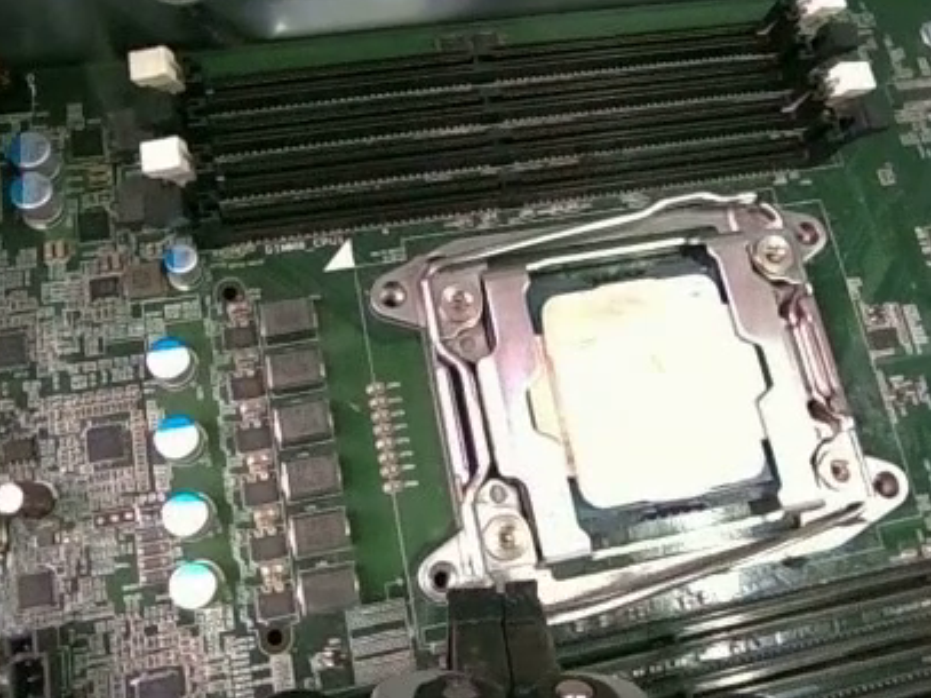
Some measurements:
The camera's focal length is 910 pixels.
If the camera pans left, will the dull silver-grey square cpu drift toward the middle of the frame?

no

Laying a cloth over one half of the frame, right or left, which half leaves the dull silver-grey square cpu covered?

right

